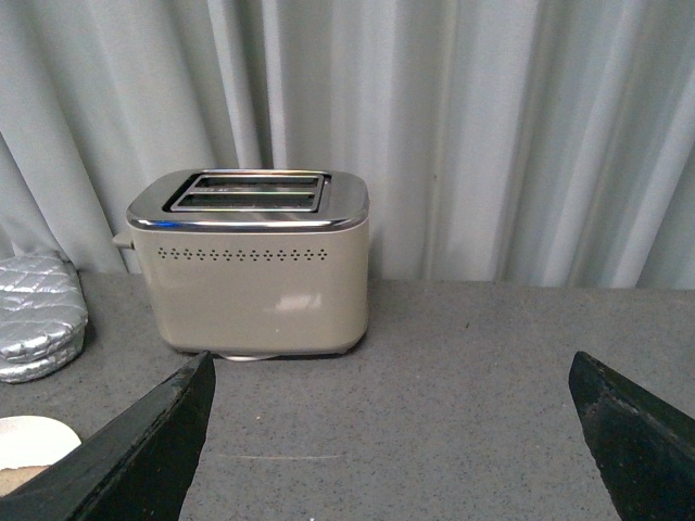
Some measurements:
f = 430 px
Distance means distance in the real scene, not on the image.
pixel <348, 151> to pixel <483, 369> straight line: 0.351 m
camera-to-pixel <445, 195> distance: 0.646 m
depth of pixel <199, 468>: 0.386 m
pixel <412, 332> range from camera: 0.552 m
